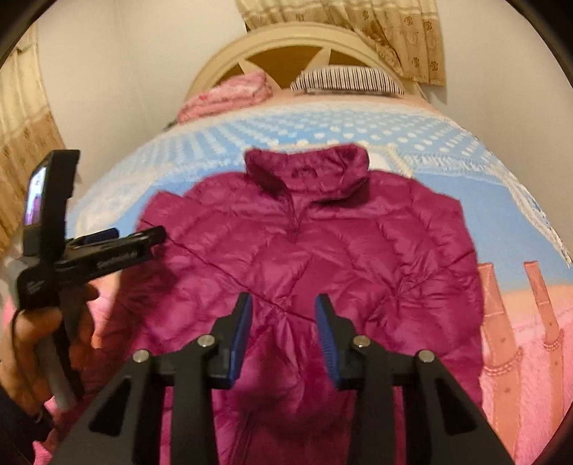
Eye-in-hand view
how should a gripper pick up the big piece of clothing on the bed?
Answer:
pinch a fold of fabric gently and lift slowly
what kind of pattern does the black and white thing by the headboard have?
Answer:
it has black and white stripes.
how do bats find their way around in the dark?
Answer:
many bats make high-pitched sounds and listen for the echoes.
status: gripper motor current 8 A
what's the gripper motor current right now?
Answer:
the gripper motor current is 8 A.
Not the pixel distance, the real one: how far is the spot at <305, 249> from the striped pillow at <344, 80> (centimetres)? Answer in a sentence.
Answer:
A string stretched from the spot at <305, 249> to the striped pillow at <344, 80> would measure 120.3 centimetres.
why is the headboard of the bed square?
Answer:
it isn't, its top is curved
